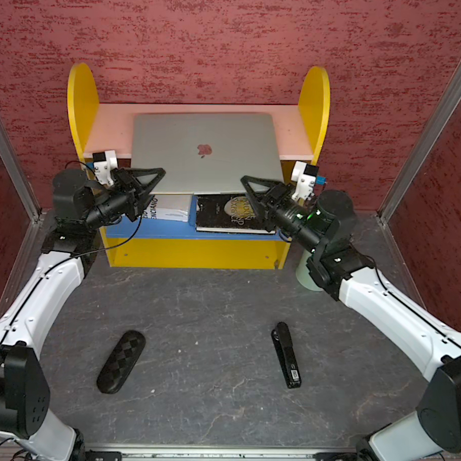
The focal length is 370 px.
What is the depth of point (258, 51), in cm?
86.6
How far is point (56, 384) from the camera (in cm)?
87.0
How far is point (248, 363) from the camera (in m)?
0.91
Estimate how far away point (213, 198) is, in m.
1.05
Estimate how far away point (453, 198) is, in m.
0.95
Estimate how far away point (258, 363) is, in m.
0.91
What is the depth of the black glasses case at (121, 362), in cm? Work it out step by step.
Edges: (103, 393), (139, 330)
True size ≈ 16.6 cm
Size in the image = √((139 - 103)² + (393 - 330)²) = 73 px
Depth = focal length × true size / size in the image = 370 × 16.6 / 73 = 84.1 cm
